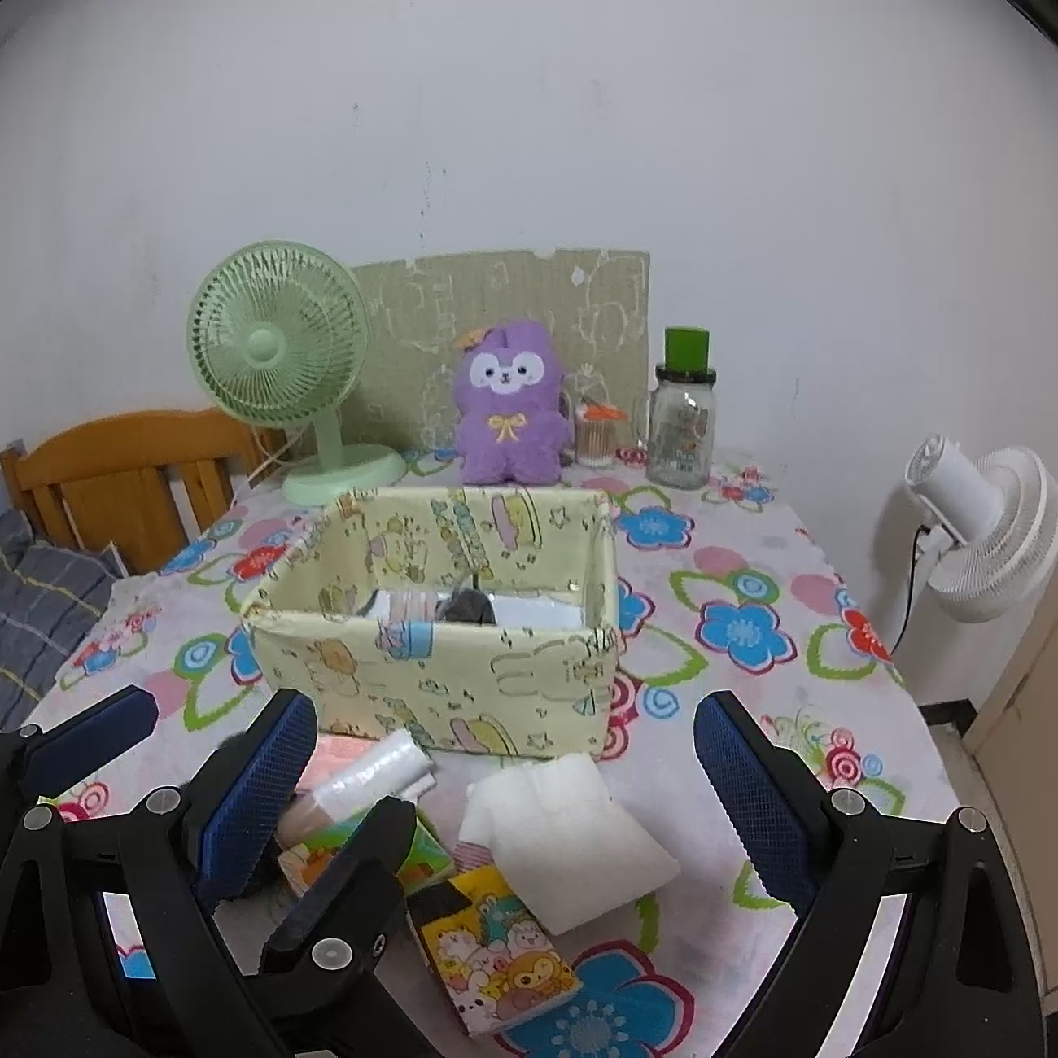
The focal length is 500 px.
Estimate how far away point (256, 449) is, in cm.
71.7
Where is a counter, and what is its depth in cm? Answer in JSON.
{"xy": [793, 570], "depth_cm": 41.0}
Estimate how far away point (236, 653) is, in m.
0.355
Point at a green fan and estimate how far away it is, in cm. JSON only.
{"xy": [281, 351], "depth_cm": 44.9}
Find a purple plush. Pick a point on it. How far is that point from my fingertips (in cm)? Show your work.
Where the fingertips would meet: pixel (508, 696), depth ~ 12.9 cm
Purple plush: pixel (509, 408), depth ~ 56.6 cm
Forward = object depth - fingertip depth = 56.6 - 12.9 = 43.7 cm
Right of the fingertips ~ 0.4 cm
Down from the fingertips ~ -21.0 cm
Distance = sqrt(forward**2 + right**2 + down**2) = sqrt(43.7**2 + 0.4**2 + (-21.0)**2) = 48.5 cm
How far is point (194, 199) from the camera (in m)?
0.530
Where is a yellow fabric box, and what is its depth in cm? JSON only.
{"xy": [443, 676], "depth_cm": 23.5}
